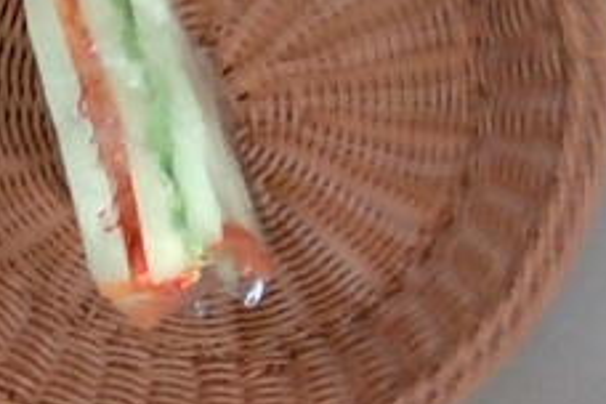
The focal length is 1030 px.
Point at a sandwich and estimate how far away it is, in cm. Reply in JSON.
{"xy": [136, 118], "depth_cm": 34.3}
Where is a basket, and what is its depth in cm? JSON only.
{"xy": [429, 3], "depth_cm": 39.4}
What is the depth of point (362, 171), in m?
0.418
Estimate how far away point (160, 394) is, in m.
0.441
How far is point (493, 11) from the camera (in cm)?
38.4
